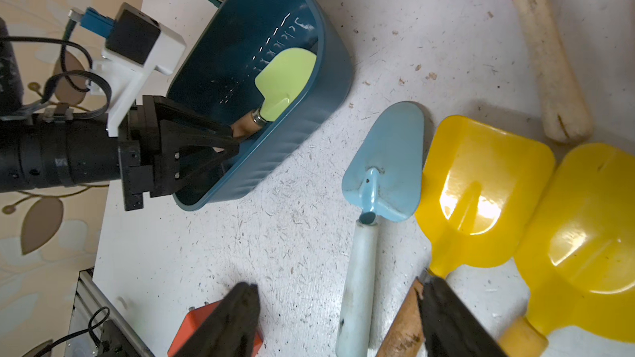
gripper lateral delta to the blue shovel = Right: 0.037 meters.
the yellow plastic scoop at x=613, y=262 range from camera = 0.138 meters.
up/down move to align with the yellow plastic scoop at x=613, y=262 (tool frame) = Down: 0.024 meters.
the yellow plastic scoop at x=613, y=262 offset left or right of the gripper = Right: 0.143 meters.
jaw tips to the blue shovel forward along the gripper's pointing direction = 0.109 meters.
